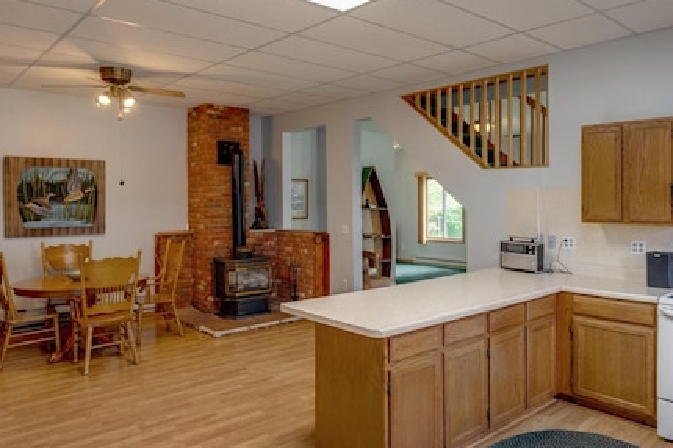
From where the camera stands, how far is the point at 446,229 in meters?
11.8

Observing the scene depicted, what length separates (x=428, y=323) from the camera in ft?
8.94

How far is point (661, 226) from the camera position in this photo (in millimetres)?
3550

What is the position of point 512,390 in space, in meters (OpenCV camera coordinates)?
(1.11, 1.05, 3.34)

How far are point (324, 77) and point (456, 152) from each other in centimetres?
143

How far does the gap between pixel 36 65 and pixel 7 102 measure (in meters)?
1.42

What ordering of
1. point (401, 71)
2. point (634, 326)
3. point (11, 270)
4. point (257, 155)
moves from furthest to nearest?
point (257, 155), point (11, 270), point (401, 71), point (634, 326)

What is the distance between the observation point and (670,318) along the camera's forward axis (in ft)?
9.88

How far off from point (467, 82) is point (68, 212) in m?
4.58

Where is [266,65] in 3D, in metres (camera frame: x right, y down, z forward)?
(-0.58, -1.36, 4.91)

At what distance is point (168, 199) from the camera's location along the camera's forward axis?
7225 mm

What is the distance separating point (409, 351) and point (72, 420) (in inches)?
95.8

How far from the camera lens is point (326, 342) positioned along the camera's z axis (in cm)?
292

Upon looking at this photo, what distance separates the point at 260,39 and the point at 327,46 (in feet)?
1.63

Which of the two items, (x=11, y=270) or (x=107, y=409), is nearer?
(x=107, y=409)

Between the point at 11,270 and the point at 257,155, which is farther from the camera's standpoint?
the point at 257,155

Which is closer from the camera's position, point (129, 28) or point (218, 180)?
point (129, 28)

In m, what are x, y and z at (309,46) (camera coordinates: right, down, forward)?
(-0.19, -1.34, 4.30)

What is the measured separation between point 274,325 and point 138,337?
1446 millimetres

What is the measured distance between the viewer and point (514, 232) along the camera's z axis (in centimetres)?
464

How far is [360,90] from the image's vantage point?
591 centimetres

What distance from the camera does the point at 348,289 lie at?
260 inches

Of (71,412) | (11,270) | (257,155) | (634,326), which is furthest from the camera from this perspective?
(257,155)
